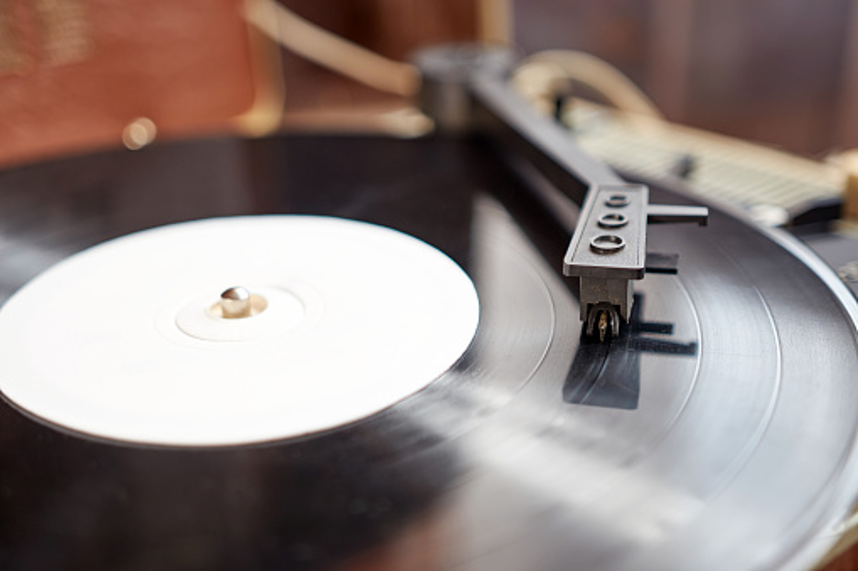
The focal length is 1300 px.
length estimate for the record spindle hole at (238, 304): 1.2 cm
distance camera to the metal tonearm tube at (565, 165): 31.0 cm
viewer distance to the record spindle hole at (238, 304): 28.1 cm
